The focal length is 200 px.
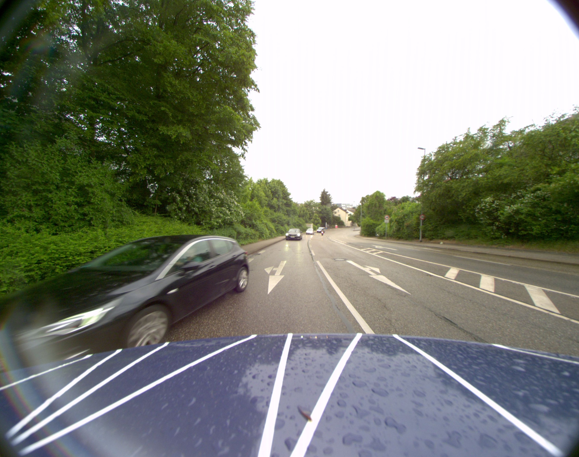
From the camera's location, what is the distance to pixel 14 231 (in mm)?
4672

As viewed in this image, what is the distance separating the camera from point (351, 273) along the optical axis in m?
7.52

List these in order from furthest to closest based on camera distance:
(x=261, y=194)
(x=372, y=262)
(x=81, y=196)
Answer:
1. (x=261, y=194)
2. (x=372, y=262)
3. (x=81, y=196)

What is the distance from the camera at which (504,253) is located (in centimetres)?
1300

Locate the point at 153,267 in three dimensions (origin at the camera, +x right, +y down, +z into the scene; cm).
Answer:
(-285, 82, 428)

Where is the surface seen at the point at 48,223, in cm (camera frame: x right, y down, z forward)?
(-598, -13, 512)

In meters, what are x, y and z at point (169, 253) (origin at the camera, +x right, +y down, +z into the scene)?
(-2.05, 0.43, 3.50)

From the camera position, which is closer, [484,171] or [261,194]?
[484,171]

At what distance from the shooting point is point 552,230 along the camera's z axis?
1278cm

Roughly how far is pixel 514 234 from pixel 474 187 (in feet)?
13.7

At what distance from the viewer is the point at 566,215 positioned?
1072 cm

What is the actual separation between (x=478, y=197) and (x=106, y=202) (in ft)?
72.8

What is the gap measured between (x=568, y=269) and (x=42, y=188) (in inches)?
742

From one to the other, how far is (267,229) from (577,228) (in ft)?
73.1

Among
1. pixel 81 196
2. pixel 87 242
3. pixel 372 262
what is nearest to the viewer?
pixel 87 242

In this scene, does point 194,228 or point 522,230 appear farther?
point 522,230

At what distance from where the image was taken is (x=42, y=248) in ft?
15.4

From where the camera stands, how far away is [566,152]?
10.8m

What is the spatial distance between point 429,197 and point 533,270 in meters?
11.6

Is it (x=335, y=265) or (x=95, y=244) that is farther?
(x=335, y=265)

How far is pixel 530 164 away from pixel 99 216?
20596 millimetres

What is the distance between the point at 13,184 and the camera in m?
4.98

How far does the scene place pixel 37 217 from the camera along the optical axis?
5.20 metres
